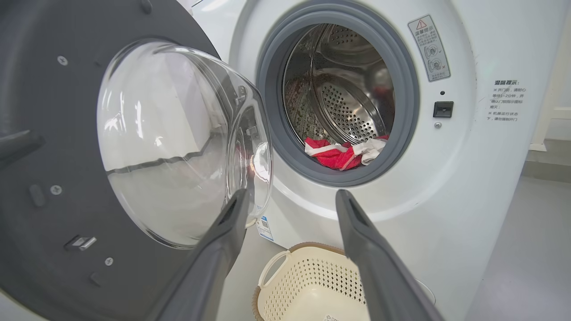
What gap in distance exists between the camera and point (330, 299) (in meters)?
0.575

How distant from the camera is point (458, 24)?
0.778ft

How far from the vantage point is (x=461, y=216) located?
1.065ft

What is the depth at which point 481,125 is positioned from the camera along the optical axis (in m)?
0.260

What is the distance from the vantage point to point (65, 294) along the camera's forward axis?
0.156 m

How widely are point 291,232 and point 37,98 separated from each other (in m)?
0.593

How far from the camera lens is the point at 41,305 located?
14.8cm

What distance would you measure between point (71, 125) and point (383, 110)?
73.6 cm

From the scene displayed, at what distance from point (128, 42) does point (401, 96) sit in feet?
1.141

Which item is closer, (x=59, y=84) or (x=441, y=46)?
(x=59, y=84)

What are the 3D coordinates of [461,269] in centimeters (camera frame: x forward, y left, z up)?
(36.4, -30.9, -16.2)

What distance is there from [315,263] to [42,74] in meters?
0.591

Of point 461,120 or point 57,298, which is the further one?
point 461,120

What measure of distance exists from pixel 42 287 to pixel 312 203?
47.6 cm

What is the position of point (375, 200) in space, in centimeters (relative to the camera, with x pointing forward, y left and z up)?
(43.3, -18.3, -4.8)

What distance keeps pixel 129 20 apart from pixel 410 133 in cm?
38.9

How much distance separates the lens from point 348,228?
3.31 inches

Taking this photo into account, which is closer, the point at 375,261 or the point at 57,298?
the point at 375,261

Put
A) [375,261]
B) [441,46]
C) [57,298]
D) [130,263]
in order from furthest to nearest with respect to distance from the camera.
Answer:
[441,46] > [130,263] > [57,298] > [375,261]

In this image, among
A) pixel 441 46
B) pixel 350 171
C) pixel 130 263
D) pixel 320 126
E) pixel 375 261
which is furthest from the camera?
pixel 320 126

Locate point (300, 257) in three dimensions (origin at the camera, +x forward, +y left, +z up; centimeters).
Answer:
(57.6, -4.7, -21.3)

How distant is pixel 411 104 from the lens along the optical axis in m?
0.315

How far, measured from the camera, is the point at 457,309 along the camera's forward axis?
40.8 cm
